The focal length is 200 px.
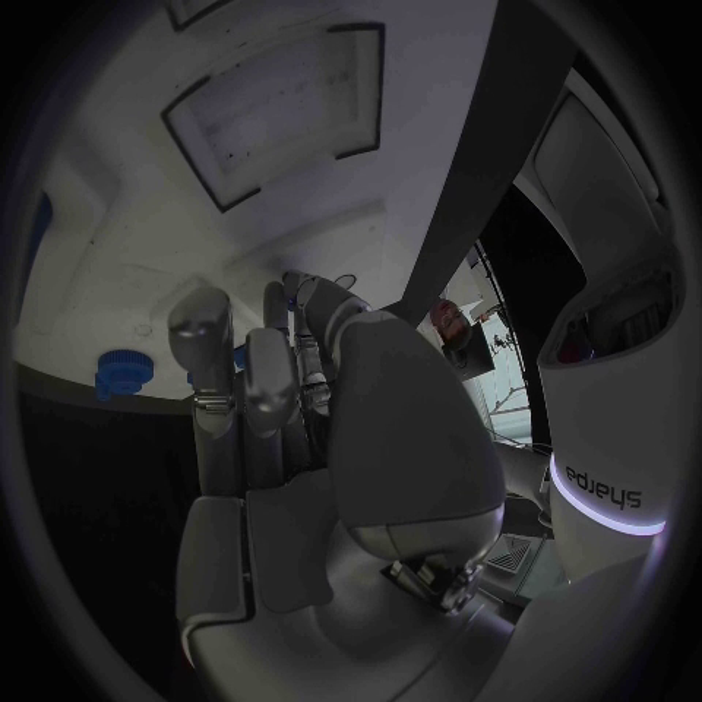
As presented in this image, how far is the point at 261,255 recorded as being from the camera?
4.35 inches

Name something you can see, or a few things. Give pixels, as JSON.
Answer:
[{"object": "blue gear", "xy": [125, 375]}]

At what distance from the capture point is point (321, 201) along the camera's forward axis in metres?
0.097

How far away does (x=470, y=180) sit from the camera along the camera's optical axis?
114 mm

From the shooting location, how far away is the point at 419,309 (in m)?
0.352

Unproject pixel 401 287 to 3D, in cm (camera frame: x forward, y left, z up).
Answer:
(23.6, -7.0, 6.3)

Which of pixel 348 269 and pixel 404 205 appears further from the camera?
pixel 348 269

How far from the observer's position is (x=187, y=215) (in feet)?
0.224

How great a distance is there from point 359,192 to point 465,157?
81 millimetres

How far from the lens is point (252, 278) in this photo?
124mm

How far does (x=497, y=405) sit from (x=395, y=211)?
432.9 cm

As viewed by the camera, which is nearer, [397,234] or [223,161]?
[223,161]

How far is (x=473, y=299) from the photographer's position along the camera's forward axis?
1.540m

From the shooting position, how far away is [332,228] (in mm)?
112

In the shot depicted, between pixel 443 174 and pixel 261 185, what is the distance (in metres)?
0.117

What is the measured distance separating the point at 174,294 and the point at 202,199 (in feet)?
0.206

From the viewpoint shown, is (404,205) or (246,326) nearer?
(404,205)

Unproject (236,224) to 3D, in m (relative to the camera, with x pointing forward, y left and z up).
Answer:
(0.088, 0.058, 0.054)
